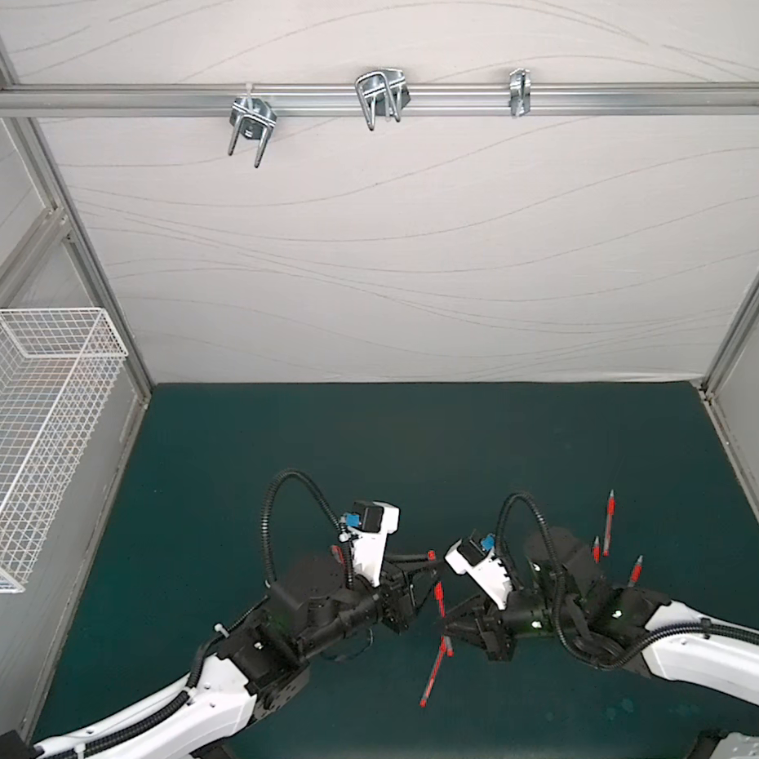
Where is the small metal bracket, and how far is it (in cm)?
(521, 103), 79.7 cm
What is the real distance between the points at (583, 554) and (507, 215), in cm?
59.8
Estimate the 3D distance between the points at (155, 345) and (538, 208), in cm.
77.1
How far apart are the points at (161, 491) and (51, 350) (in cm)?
32.7
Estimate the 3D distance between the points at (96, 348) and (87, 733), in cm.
46.6
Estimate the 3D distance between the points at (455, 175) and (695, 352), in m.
0.635
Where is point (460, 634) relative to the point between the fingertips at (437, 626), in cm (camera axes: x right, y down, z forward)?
2.8, 0.4, -1.9
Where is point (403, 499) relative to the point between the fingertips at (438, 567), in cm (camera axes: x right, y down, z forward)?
-4.4, -9.2, -4.7
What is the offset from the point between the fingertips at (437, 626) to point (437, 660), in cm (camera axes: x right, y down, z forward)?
0.5, 7.9, 9.1
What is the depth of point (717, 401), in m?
1.281
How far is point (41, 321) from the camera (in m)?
0.782
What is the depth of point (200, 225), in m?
0.995
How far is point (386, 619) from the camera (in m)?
0.690
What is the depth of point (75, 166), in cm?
91.4
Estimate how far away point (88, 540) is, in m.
1.059
